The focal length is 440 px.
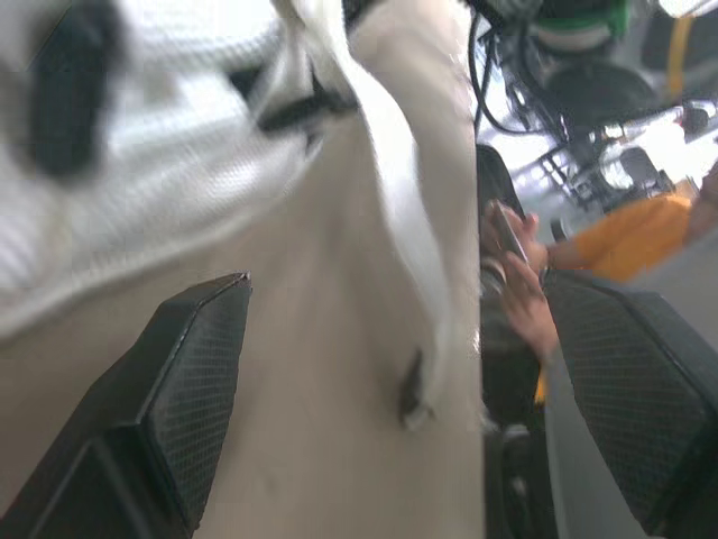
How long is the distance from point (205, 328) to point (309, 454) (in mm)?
63

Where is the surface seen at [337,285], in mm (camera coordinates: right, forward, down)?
(-9, 160, 7)

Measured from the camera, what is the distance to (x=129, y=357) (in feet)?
0.214

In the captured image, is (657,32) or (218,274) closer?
(218,274)

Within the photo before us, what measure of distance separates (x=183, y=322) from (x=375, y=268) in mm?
115

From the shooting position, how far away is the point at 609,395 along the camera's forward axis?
76 millimetres

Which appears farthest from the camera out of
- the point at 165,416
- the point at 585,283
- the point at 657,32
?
the point at 657,32

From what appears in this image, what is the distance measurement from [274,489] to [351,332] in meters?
0.059

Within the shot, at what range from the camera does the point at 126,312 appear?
0.326ft

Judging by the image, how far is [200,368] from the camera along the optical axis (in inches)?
2.80

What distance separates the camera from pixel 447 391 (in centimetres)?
17.9

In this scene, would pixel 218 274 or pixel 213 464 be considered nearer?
pixel 213 464

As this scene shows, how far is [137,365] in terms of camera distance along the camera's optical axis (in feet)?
0.208

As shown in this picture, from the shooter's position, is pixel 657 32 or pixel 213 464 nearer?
pixel 213 464

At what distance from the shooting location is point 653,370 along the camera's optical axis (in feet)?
0.216

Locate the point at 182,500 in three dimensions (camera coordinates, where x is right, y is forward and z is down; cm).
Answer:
(-2.6, 6.4, 3.4)

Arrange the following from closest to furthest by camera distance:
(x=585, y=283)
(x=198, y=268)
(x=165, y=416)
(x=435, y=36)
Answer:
(x=165, y=416) < (x=585, y=283) < (x=198, y=268) < (x=435, y=36)

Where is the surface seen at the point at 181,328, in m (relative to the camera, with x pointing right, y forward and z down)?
(-0.028, 0.069, 0.010)

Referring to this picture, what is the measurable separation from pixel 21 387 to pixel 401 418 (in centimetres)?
11.0

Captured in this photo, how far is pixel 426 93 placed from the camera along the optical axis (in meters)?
0.317

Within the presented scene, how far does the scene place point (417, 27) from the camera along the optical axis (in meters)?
0.366

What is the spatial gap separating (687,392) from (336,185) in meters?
0.147
